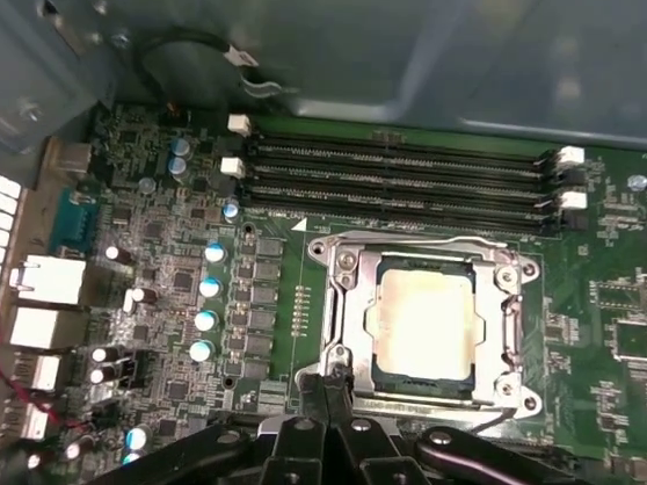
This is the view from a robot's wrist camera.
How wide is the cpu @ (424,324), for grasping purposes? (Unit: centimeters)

4.7cm.

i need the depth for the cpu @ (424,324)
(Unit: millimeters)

193mm.

